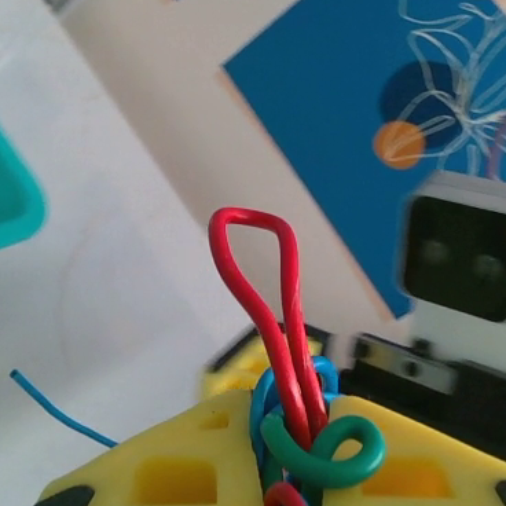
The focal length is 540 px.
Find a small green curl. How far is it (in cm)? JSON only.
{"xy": [300, 461], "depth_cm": 6.7}
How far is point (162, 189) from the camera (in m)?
0.673
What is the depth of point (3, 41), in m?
0.569
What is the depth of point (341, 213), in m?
0.715
